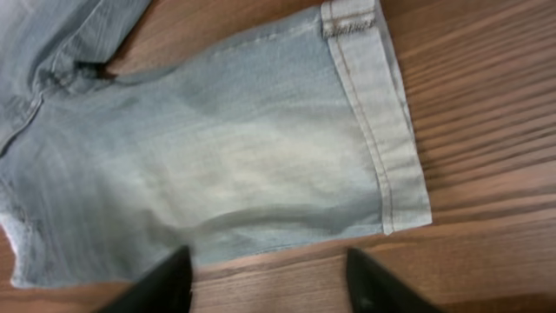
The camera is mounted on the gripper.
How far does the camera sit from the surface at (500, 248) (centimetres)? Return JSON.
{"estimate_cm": 21.6}
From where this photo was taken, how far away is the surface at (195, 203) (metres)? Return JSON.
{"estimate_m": 0.289}
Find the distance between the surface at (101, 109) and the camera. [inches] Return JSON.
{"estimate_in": 11.6}
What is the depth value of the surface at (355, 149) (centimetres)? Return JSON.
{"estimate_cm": 23.0}
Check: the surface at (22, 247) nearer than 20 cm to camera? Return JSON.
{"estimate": false}
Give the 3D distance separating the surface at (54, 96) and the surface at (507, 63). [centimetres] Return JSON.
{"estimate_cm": 41.9}
